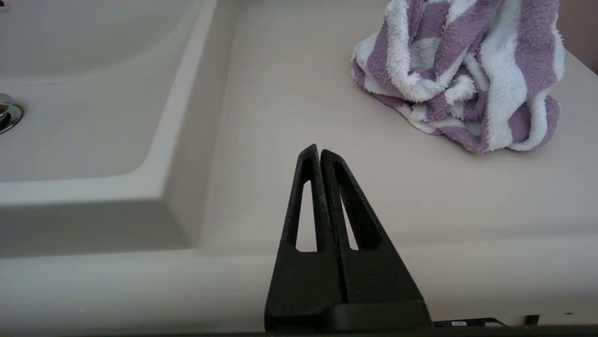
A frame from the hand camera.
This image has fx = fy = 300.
whats closer to the camera the towel seen at (460, 75) or the spot at pixel (452, 264)
Answer in a sentence.
When the towel seen at (460, 75) and the spot at pixel (452, 264) are compared by distance to the camera, the closer is the spot at pixel (452, 264).
Could you estimate how far the spot at pixel (352, 13) is from the camera (metres)? Answer in a sentence.
The spot at pixel (352, 13) appears at a camera distance of 0.383 m.
Estimate how far from the lens the spot at pixel (61, 98) is. Measure in metres. Answer in a sentence.
The spot at pixel (61, 98) lies at roughly 0.351 m from the camera.
